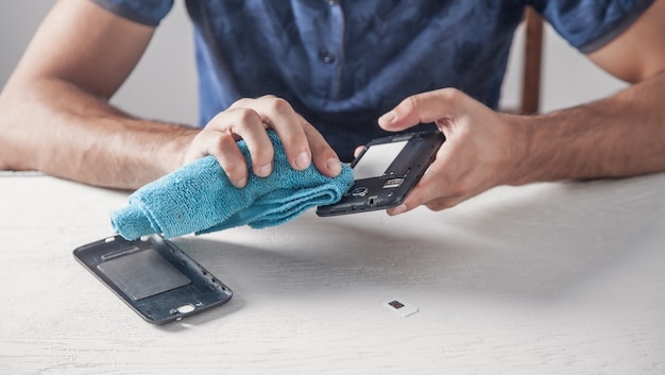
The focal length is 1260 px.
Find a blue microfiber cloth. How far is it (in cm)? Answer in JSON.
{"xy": [225, 201], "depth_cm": 113.7}
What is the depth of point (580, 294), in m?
1.112
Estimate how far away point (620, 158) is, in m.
1.368
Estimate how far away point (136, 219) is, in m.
1.118
